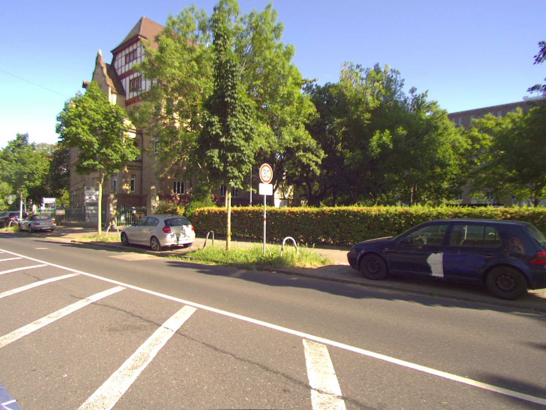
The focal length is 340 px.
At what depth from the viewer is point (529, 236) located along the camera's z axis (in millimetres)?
6404

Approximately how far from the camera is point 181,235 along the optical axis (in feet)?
43.7

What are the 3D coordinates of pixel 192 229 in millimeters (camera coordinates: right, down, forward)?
(-3313, 953, 13789)

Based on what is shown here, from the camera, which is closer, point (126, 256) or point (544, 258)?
point (544, 258)

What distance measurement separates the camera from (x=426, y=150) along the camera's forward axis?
86.8ft

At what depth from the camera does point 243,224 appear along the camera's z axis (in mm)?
16899

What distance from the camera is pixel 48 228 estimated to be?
2333cm

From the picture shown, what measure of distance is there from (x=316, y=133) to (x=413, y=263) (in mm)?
29179

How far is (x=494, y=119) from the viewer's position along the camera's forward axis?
49314mm

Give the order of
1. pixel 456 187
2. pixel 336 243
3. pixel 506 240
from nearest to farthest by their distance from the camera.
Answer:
pixel 506 240 < pixel 336 243 < pixel 456 187

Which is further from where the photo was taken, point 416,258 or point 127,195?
point 127,195

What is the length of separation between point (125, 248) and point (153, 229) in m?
2.18

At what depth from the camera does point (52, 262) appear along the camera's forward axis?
31.6ft

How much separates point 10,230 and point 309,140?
2506 centimetres

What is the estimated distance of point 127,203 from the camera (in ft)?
107

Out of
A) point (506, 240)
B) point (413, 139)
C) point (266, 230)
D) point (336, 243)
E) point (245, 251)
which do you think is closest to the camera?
point (506, 240)

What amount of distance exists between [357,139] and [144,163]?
20.5 metres

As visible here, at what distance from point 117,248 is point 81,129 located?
5861 millimetres

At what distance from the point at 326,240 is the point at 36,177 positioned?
2617cm

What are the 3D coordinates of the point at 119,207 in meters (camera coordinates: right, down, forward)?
(-14.91, 0.27, 32.24)

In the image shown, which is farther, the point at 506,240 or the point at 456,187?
the point at 456,187

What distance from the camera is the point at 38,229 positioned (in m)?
22.9

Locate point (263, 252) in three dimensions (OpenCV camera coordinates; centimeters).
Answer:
(-28, 135, 1004)
